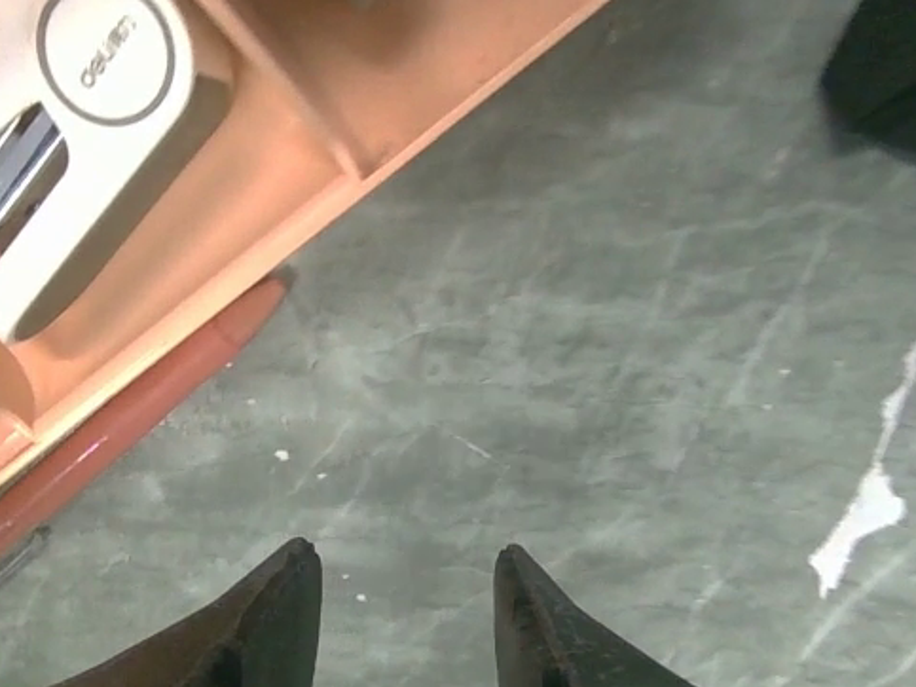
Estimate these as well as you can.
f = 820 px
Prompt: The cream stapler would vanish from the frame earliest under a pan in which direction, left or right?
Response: Right

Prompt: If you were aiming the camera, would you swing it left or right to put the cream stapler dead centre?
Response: Left

